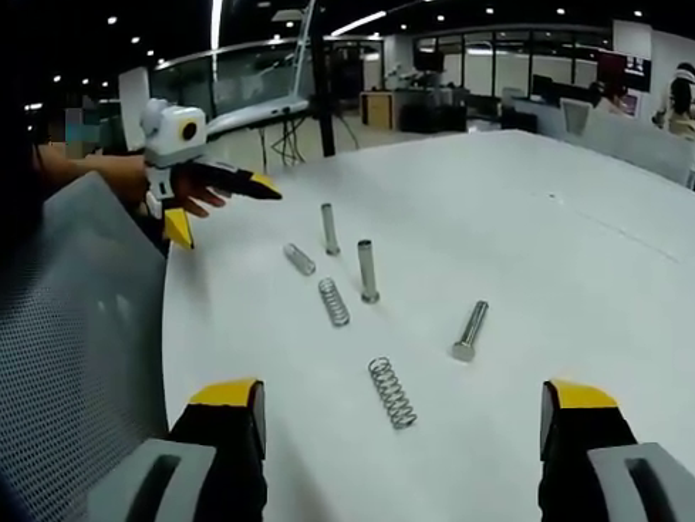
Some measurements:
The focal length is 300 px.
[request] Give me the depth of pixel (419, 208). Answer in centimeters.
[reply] ~42.8 cm
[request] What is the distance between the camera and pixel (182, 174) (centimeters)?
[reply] ~33.1 cm
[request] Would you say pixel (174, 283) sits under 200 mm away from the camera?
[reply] no
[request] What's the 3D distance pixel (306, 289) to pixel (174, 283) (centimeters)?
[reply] ~18.3 cm
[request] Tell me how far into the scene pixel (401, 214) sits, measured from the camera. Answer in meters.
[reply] ~0.416 m
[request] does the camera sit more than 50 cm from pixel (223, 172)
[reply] no
